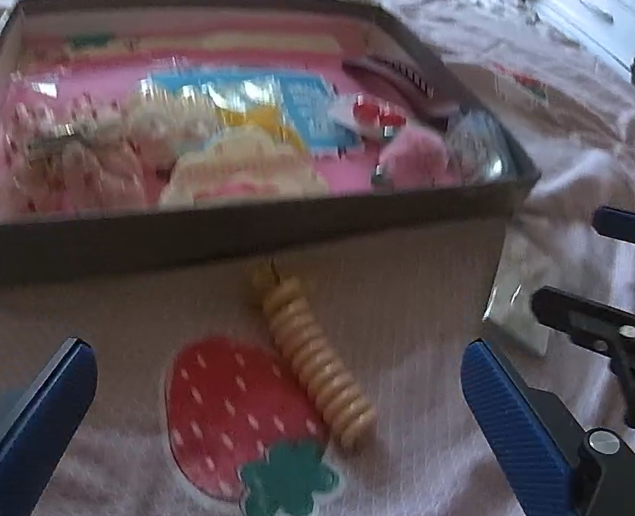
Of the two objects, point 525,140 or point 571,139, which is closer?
point 525,140

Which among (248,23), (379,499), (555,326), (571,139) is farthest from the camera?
(571,139)

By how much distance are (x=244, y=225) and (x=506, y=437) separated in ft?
0.41

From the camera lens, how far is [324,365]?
160 millimetres

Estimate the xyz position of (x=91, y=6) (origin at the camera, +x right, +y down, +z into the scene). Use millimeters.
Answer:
(-163, -183, 271)

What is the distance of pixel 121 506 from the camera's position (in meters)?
0.12

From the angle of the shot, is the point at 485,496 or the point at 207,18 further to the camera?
the point at 207,18

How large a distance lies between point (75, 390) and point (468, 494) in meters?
0.13

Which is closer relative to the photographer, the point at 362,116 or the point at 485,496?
the point at 485,496

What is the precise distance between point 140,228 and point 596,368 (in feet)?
0.73

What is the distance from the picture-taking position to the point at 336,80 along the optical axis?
0.32 meters

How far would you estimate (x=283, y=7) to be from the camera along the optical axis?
1.094ft

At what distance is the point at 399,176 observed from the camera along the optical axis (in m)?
0.24

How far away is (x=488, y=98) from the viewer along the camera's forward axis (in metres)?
0.36

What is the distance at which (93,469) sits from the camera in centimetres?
12.4

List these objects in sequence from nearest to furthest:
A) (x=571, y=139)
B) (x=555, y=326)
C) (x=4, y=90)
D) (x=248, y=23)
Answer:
1. (x=555, y=326)
2. (x=4, y=90)
3. (x=248, y=23)
4. (x=571, y=139)

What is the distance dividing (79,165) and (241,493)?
0.14 meters

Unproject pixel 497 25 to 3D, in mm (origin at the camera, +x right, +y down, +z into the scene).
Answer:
(244, -298, 520)

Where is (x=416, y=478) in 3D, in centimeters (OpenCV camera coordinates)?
(3.6, 7.9, 14.9)

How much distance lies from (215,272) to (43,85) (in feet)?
0.58

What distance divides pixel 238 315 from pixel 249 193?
0.167ft

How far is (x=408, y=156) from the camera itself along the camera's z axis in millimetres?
233

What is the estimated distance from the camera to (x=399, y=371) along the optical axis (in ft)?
0.59
